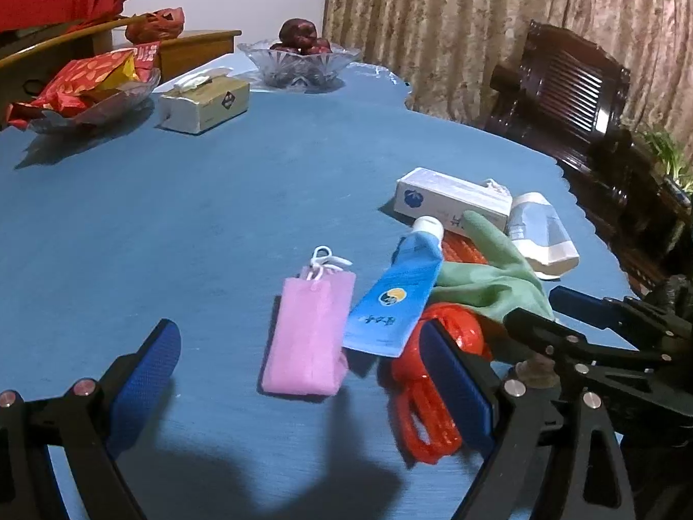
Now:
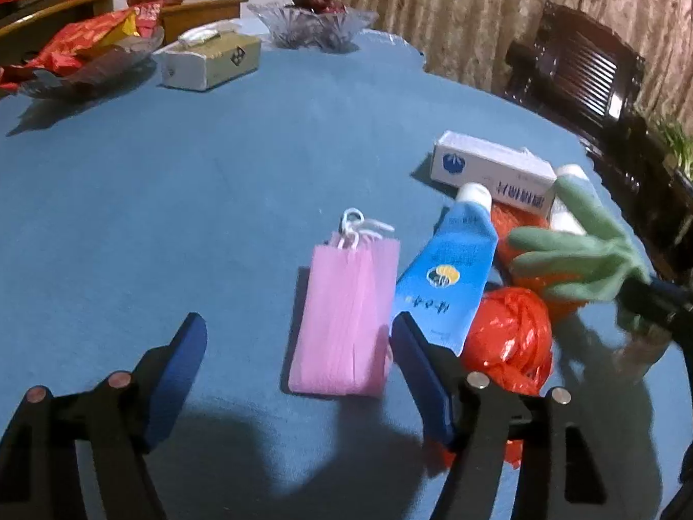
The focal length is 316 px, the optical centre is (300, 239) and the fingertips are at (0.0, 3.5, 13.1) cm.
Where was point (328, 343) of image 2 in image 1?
[293, 354]
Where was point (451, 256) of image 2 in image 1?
[401, 280]
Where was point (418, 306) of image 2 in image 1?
[370, 322]
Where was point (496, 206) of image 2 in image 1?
[448, 234]
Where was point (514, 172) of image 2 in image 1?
[466, 206]
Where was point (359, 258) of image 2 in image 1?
[320, 287]
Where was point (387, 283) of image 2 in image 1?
[342, 306]
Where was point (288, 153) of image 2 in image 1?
[269, 194]
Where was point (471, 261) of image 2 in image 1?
[417, 282]
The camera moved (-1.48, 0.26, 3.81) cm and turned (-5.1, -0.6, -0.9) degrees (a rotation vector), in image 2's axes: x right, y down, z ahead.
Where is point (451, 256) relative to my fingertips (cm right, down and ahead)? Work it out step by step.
Same point in image 1: (401, 280)
Lens distortion: too large to triangulate
Depth by eye ≈ 15.7 cm
Right of the camera ≈ 8.2 cm
Down from the camera ≈ 0.9 cm
From the fingertips = (right, down, depth) - fingertips = (8.2, 0.9, 15.7) - (0.0, 3.5, 13.1) = (8.2, -2.6, 2.6) cm
Would closing now pinch that exact spot? no
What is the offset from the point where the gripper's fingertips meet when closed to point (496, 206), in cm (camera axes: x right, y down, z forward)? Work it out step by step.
Same point in image 1: (448, 234)
Lens distortion: too large to triangulate
Depth by eye ≈ 20.5 cm
Right of the camera ≈ 14.9 cm
Down from the camera ≈ -2.6 cm
From the fingertips = (right, down, depth) - fingertips = (14.9, -2.6, 20.5) - (0.0, 3.5, 13.1) = (14.9, -6.1, 7.4) cm
Would closing now pinch that exact spot? no
